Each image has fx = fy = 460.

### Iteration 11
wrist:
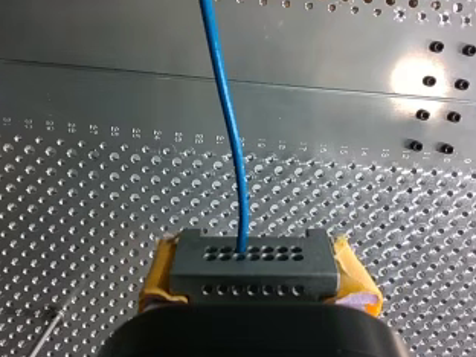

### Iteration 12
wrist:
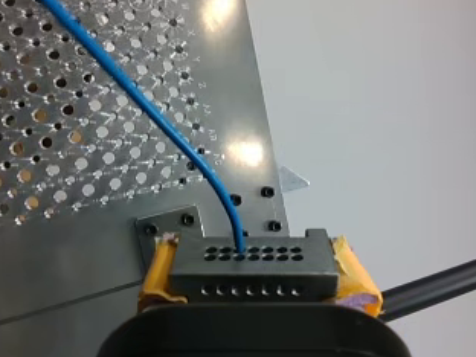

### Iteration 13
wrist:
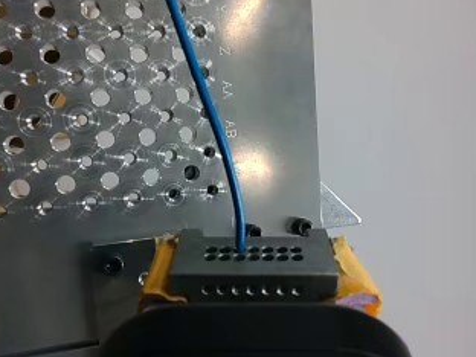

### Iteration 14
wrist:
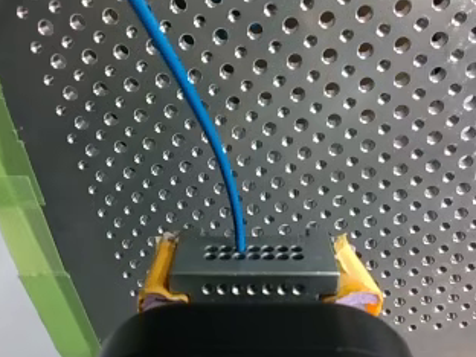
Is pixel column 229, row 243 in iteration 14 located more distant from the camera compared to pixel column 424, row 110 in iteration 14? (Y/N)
N
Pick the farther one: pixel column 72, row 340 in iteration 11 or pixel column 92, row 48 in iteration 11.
Pixel column 72, row 340 in iteration 11 is the more distant one.
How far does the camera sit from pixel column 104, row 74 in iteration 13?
Approximately 22.2 centimeters.
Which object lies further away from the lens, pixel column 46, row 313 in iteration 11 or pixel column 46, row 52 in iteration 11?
Pixel column 46, row 313 in iteration 11 is further.
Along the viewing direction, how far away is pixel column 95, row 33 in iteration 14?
That's 27.1 centimeters.
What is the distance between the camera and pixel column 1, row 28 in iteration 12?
It's 32.6 centimeters away.
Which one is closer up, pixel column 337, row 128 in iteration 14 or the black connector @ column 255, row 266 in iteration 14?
It looks like the black connector @ column 255, row 266 in iteration 14 is nearer.
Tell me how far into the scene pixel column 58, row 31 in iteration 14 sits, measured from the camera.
Roughly 27.2 centimeters from the viewpoint.
